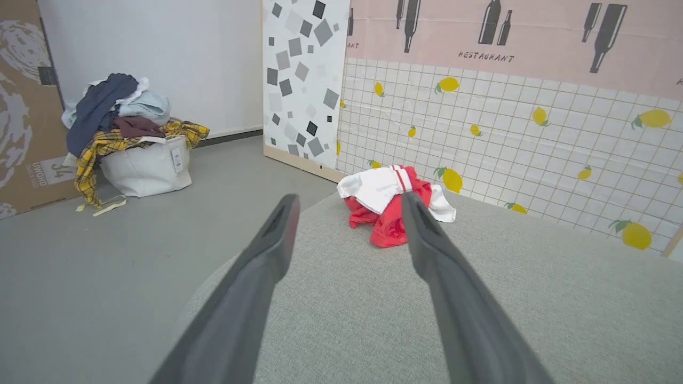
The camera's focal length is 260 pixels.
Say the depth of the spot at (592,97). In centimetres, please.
74.5
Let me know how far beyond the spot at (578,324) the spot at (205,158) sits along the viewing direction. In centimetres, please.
132.5
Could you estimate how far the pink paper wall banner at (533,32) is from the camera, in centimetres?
77.6
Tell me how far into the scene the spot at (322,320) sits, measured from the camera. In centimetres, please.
27.0
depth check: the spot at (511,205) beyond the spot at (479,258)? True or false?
true
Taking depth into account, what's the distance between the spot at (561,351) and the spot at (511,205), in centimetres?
82.8
